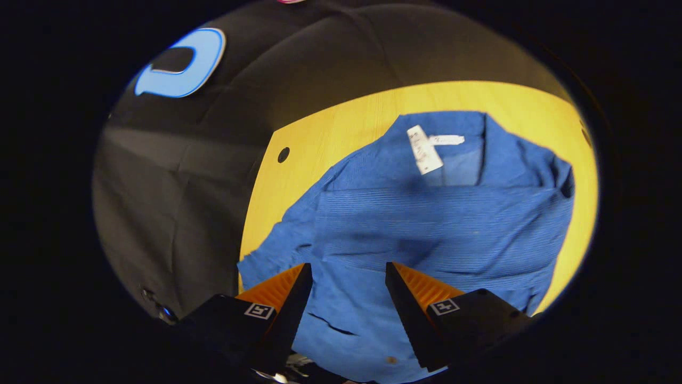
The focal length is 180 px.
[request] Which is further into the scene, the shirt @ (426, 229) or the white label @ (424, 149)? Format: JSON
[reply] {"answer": "white label"}
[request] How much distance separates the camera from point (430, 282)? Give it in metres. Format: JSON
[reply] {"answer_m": 0.093}
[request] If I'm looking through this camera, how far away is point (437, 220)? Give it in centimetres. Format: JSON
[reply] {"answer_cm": 19.0}
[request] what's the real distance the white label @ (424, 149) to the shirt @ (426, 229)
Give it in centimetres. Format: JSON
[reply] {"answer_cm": 13.7}
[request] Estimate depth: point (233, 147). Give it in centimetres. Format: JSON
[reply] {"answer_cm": 60.9}
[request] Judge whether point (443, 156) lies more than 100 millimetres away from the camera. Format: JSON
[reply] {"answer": true}
